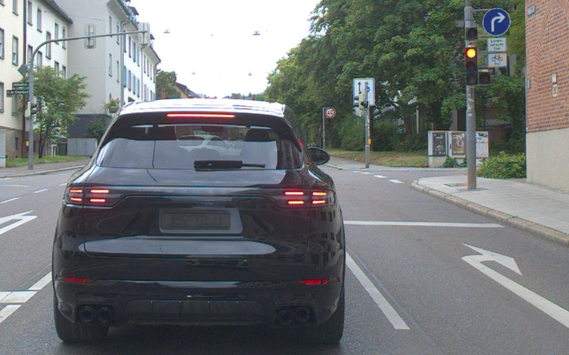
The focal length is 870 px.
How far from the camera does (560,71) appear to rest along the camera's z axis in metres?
18.0

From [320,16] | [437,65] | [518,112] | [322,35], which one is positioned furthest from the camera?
[320,16]

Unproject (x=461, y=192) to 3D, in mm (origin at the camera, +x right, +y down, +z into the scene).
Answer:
(3800, 309, 18826)

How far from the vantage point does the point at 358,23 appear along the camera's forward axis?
44.6m

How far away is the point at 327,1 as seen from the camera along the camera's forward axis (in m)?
53.5

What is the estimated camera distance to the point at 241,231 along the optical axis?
210 inches

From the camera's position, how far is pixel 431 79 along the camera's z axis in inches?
1577

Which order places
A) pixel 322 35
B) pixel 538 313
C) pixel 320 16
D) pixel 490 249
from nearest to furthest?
pixel 538 313 < pixel 490 249 < pixel 322 35 < pixel 320 16

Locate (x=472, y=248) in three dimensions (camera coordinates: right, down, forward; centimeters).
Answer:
(236, 85, 1104)

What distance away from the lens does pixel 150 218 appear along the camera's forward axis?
5346 mm

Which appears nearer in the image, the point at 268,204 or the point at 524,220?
the point at 268,204

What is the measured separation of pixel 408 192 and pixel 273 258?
50.5 feet

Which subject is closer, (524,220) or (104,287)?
(104,287)

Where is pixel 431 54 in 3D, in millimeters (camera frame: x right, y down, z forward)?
(7485, -5989, 44139)

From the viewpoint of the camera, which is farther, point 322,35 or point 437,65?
point 322,35

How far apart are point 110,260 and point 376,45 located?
39373mm

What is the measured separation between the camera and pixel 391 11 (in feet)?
143

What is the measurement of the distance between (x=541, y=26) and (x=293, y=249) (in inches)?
596

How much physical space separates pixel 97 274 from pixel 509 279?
16.3 feet

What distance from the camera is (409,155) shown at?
4359cm

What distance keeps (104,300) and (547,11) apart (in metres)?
15.6

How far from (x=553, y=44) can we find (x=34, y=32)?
4411 cm

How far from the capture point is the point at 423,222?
14164 mm
